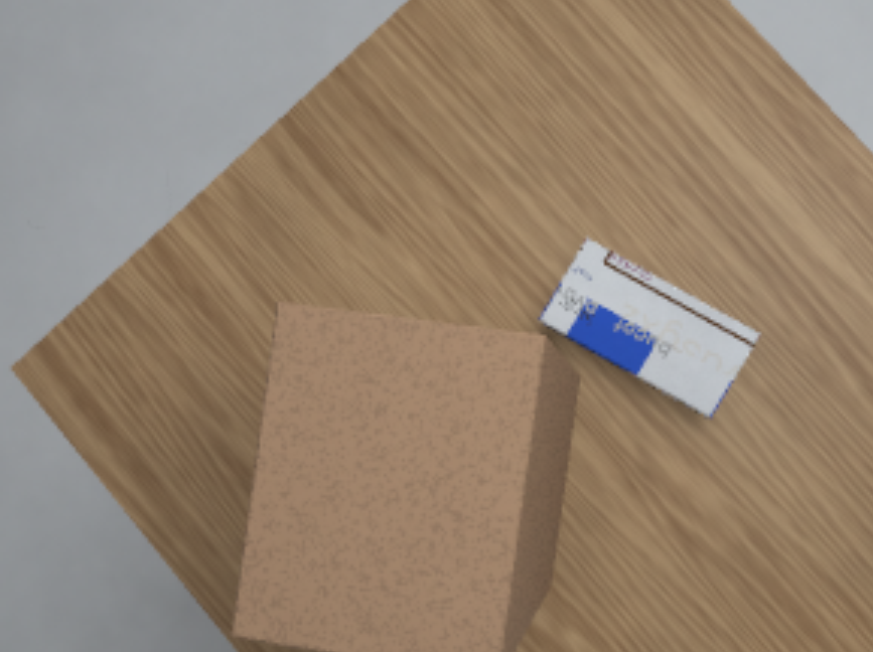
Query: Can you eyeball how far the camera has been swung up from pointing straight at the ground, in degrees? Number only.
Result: 10
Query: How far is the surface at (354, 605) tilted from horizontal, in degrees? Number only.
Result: 0
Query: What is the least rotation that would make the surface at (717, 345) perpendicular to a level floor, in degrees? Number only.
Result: 90
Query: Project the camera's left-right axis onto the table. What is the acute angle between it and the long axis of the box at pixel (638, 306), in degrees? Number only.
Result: 30
